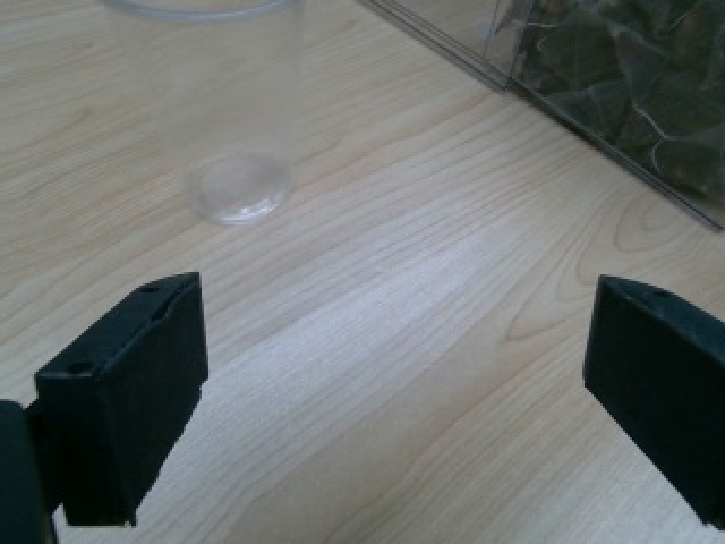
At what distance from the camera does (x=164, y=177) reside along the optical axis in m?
0.23

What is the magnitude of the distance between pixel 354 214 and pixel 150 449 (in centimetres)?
15.9

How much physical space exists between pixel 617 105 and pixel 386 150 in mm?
116

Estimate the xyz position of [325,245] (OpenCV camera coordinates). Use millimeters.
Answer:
(-16, -11, 209)

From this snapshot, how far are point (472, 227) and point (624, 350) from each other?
5.54 inches

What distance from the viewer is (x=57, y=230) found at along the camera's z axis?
0.20 meters

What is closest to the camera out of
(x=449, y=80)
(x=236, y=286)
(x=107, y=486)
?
(x=107, y=486)

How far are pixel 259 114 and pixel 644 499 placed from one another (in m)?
0.18

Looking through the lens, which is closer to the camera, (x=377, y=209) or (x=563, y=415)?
(x=563, y=415)

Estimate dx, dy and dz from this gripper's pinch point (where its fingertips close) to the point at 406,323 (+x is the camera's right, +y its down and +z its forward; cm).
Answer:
(1.0, 1.2, 7.6)

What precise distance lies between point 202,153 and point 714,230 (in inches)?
9.11

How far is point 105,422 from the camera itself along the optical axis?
6.3 cm

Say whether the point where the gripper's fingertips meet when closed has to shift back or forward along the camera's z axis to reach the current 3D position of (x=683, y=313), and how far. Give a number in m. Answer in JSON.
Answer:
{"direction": "back", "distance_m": 0.035}

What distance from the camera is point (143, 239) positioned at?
0.20 m

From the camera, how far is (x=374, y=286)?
198 millimetres

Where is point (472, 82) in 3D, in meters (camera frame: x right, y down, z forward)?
(0.065, -0.112, 0.293)

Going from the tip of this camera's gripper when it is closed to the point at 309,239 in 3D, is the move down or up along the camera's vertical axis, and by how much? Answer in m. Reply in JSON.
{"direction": "up", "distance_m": 0.022}

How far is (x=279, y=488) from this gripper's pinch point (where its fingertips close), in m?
0.08

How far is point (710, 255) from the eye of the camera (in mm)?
224

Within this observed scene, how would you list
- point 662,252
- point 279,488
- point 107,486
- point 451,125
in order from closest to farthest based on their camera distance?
point 107,486
point 279,488
point 662,252
point 451,125

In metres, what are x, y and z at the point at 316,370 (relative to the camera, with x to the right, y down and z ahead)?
(-0.017, 0.035, 0.175)

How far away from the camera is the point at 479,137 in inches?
10.32

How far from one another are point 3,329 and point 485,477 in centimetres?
17.6

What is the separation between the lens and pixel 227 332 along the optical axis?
0.18 m

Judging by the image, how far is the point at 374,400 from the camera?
170mm

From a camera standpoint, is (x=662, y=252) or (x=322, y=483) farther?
(x=662, y=252)

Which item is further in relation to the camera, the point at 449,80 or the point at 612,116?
the point at 449,80
